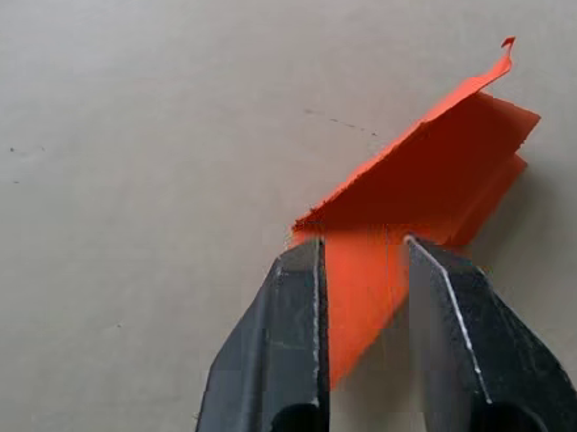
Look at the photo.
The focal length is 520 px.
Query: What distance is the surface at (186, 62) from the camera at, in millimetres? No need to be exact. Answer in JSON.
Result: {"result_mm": 218}
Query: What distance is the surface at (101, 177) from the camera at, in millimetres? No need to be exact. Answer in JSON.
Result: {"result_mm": 176}
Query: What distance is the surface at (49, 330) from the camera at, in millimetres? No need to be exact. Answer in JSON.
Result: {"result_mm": 142}
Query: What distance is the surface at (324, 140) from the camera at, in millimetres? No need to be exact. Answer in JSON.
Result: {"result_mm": 202}
